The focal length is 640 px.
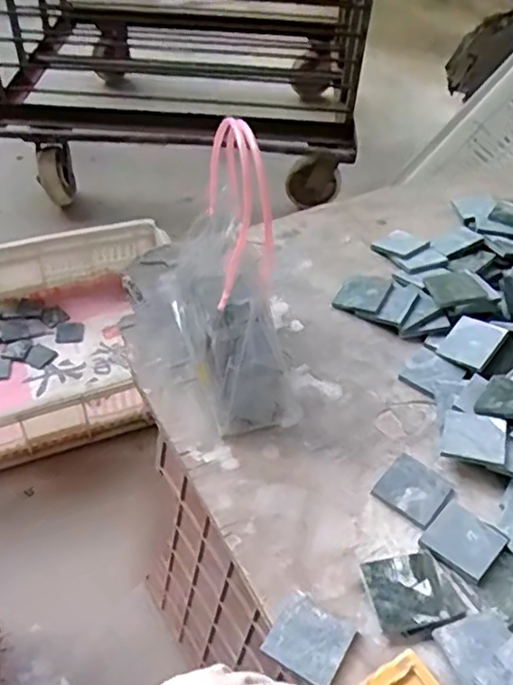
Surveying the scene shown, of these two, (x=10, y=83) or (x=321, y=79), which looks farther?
(x=321, y=79)

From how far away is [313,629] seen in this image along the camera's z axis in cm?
42.4

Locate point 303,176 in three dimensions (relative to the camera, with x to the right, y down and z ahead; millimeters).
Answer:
(97, -346, 1342)

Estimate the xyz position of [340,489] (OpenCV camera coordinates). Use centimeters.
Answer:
(6.6, 11.6, 50.3)

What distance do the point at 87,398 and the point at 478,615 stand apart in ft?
2.26

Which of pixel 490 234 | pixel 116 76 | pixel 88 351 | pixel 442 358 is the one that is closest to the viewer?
pixel 442 358

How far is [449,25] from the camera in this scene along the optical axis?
80.05 inches

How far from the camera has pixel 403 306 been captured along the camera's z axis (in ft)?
2.04

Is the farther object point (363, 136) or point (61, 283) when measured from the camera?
point (363, 136)

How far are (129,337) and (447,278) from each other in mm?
314

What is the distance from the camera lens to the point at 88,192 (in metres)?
1.39

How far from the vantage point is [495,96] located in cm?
91.5

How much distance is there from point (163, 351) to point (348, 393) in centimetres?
17.0

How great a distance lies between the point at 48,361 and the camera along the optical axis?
3.584 feet

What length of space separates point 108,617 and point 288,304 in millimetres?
553

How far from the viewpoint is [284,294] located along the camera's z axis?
651mm

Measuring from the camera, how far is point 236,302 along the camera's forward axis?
51.7 cm

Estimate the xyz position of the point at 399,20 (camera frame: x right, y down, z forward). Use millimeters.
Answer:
(447, -1004, 2021)

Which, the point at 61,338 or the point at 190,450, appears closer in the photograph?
the point at 190,450

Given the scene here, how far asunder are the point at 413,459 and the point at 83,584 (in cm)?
63.3

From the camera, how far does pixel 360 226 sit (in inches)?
28.66

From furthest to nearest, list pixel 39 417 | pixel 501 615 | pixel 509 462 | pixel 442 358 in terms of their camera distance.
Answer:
pixel 39 417 > pixel 442 358 > pixel 509 462 > pixel 501 615

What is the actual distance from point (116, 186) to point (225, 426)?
1.03 metres
